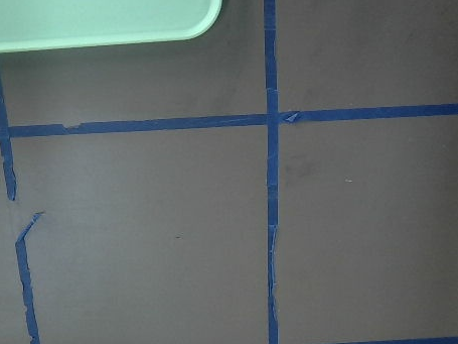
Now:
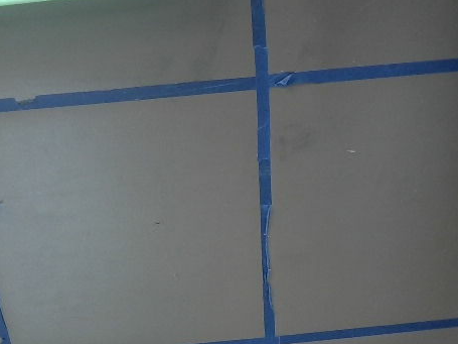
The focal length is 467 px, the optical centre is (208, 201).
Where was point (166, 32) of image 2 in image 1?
[193, 75]
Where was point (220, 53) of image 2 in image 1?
[238, 94]
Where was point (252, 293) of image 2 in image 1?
[258, 304]
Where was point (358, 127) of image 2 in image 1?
[354, 160]
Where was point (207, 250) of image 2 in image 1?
[220, 264]
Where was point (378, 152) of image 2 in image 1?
[372, 182]
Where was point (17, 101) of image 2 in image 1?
[65, 127]
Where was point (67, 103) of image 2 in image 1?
[107, 130]
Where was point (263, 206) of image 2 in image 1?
[270, 226]
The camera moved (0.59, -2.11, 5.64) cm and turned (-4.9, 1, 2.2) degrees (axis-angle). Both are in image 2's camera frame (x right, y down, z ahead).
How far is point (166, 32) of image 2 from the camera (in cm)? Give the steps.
Match in image 1: (193, 75)
Lens distortion: small
Without the rotation = (193, 75) rotated by (4.9, -1, -2.2) degrees = (179, 32)
Parallax in x = 179 − 166 = 13 px
Pixels from centre = 179 − 208 = -29 px
Depth = (focal length × move right − pixels from centre × move ahead) / parallax = (467 × 0.59 − (-29) × 5.64) / 13 = (275.53 − (-163.56)) / 13 = 439.09 / 13 = 33.8 cm
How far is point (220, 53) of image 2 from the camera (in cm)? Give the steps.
Match in image 1: (238, 94)
Lens distortion: small
Without the rotation = (238, 94) rotated by (4.9, -1, -2.2) degrees = (225, 50)
Parallax in x = 225 − 220 = 5 px, too small to triangulate
Estimated depth ≈ 35.0 cm
